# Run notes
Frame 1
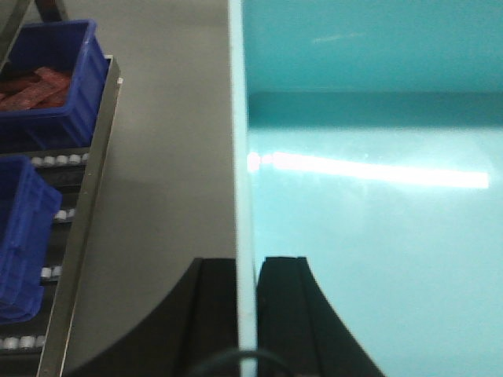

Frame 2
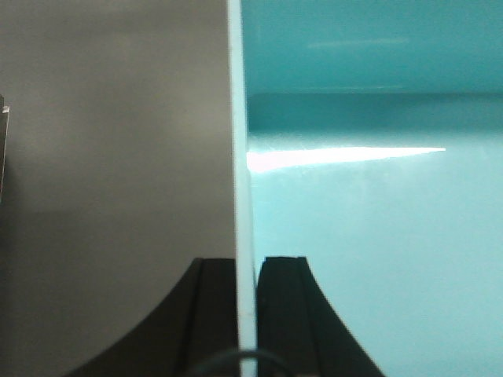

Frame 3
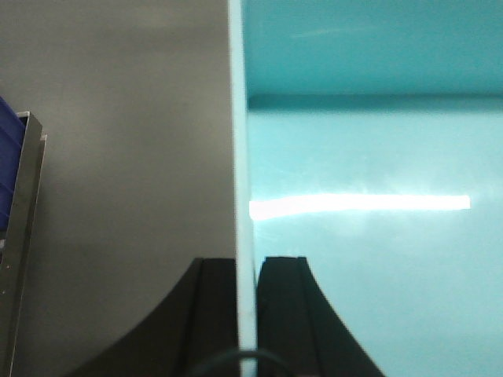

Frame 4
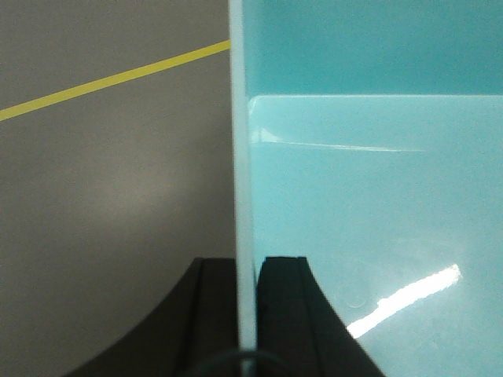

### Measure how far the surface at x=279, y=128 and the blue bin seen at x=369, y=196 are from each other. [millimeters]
102 millimetres

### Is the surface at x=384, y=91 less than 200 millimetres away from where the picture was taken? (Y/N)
N

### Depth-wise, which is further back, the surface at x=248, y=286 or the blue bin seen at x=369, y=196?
the blue bin seen at x=369, y=196

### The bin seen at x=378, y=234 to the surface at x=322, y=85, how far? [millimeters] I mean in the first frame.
94 millimetres

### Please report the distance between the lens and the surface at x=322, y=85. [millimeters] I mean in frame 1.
235 millimetres

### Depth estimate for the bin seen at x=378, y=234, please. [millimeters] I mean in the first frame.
199 millimetres

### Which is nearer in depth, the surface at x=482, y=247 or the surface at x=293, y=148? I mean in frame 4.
the surface at x=482, y=247

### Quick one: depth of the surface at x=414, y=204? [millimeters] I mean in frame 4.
259 millimetres

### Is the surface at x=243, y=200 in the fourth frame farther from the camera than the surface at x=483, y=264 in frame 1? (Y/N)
N

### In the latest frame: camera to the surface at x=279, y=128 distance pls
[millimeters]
333 millimetres

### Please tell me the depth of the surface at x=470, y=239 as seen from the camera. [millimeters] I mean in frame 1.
210 millimetres

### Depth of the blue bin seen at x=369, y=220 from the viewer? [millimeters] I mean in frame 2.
252 millimetres

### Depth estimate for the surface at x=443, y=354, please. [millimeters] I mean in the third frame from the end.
204 millimetres

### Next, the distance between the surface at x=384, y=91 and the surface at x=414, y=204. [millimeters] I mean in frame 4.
129 millimetres

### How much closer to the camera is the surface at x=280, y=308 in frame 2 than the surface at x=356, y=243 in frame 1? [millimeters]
115 millimetres

